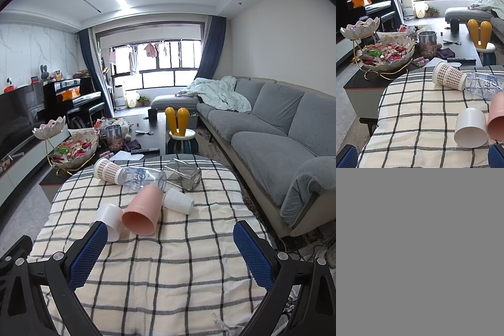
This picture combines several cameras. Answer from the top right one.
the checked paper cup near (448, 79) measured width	0.061 meters
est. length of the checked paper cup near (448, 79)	0.099 meters
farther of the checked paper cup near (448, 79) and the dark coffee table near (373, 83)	the dark coffee table
